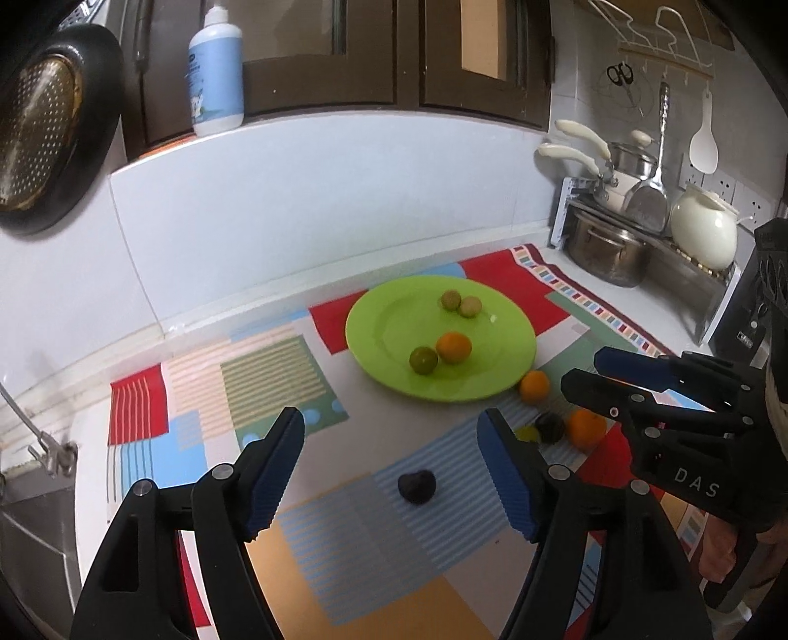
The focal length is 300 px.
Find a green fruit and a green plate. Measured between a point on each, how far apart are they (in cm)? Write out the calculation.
Green fruit: at (422, 361), depth ≈ 29.1 cm
Green plate: at (400, 316), depth ≈ 37.5 cm
Gap across the image ≈ 5.1 cm
Depth gap = 37.5 - 29.1 = 8.4 cm
Total distance = sqrt(gap across the image^2 + depth gap^2) = sqrt(5.1^2 + 8.4^2) = 9.8 cm
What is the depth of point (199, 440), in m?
0.24
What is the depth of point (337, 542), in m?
0.18
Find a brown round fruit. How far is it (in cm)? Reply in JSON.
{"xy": [472, 305], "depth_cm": 36.4}
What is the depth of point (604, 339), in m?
0.35
